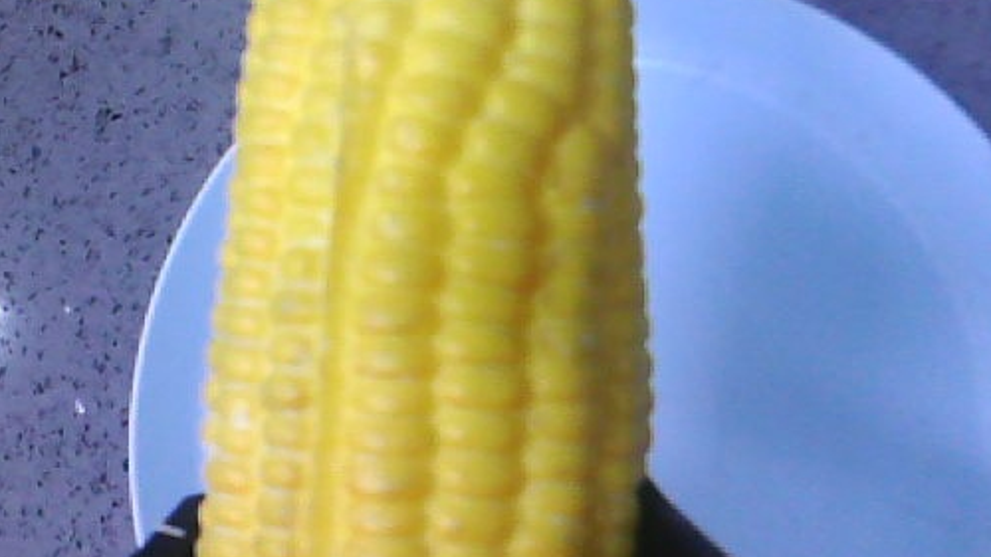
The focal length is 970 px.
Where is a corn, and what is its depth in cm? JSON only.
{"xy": [427, 337], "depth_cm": 8.2}
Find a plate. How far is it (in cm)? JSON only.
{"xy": [827, 337], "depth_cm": 19.2}
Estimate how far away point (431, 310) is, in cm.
8.2
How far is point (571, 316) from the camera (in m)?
0.086
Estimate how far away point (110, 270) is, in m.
0.250
